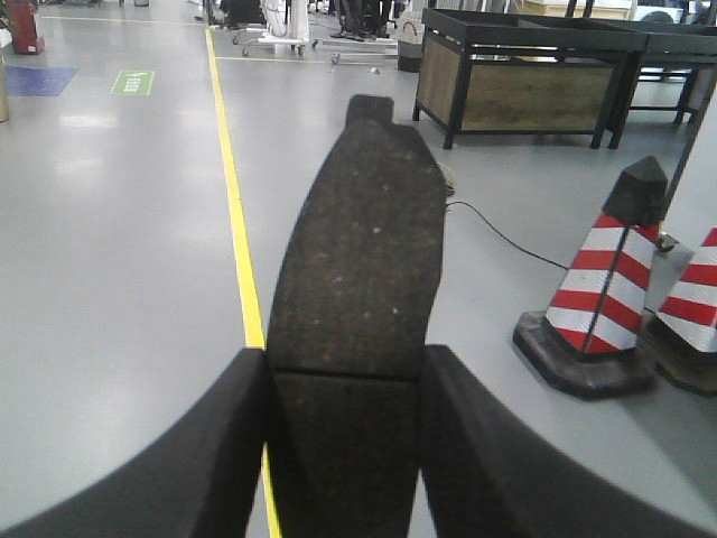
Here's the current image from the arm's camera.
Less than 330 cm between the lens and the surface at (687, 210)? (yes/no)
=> yes
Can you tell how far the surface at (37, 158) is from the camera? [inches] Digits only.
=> 109.9
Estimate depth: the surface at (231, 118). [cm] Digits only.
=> 356.6
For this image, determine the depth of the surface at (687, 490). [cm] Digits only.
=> 132.5
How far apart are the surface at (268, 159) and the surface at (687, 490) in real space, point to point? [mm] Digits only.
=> 2319
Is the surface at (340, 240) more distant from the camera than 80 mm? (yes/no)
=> yes
